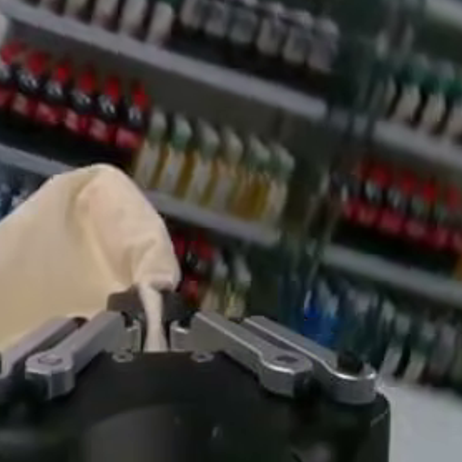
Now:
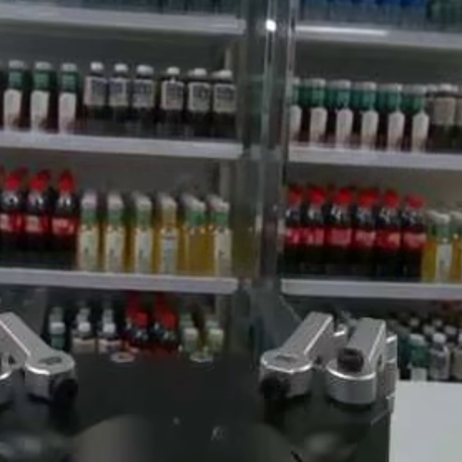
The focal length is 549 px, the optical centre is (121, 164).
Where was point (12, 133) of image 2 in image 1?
[99, 31]
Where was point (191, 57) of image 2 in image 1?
out of view
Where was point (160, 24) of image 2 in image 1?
out of view
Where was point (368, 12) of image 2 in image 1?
out of view
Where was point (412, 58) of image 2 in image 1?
out of view
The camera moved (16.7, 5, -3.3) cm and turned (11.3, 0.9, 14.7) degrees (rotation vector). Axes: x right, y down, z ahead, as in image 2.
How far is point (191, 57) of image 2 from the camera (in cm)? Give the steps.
In image 1: out of view, so can't triangulate
Estimated depth ≈ 168.6 cm
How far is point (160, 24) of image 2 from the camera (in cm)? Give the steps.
In image 1: out of view, so can't triangulate
Estimated depth ≈ 145.9 cm
